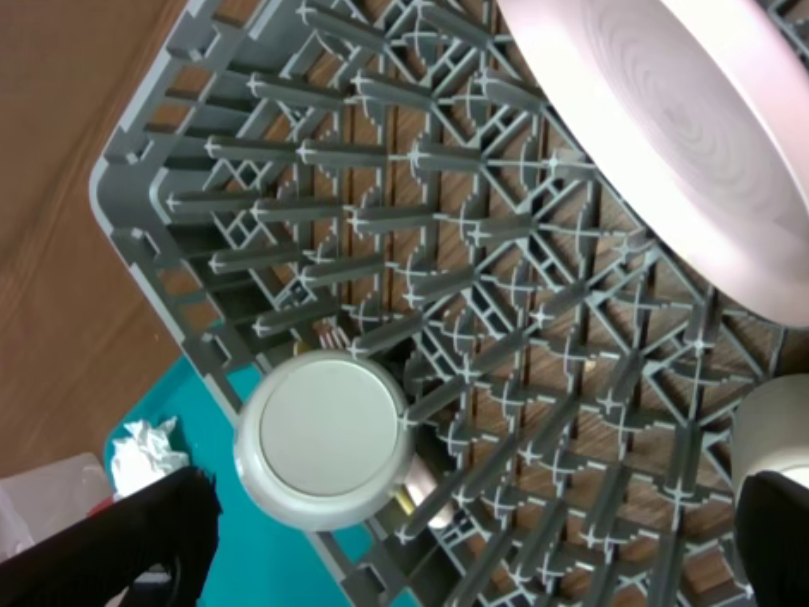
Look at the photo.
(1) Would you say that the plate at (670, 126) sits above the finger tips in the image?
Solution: yes
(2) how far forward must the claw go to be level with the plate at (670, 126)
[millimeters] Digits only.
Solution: 225
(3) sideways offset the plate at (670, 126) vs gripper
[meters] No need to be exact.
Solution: right by 0.10
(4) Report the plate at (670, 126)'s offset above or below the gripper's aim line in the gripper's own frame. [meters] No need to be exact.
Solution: up by 0.03
